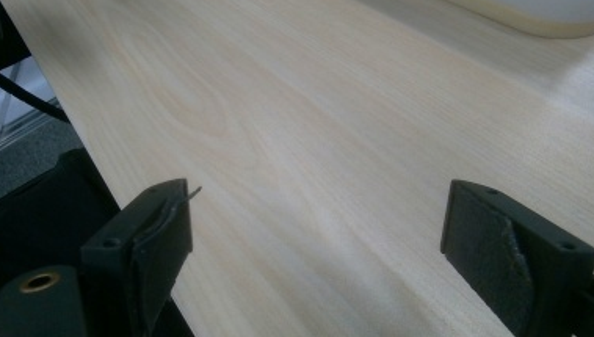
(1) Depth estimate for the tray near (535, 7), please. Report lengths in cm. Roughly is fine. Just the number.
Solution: 19
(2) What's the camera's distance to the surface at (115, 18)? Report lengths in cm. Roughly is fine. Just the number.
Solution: 26
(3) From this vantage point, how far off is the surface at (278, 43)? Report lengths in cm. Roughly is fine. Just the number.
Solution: 22
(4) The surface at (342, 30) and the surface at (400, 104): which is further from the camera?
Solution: surface at (342, 30)
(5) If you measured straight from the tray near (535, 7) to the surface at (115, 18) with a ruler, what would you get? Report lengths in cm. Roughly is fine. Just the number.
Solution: 28
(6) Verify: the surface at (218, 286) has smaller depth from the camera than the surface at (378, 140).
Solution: Yes.
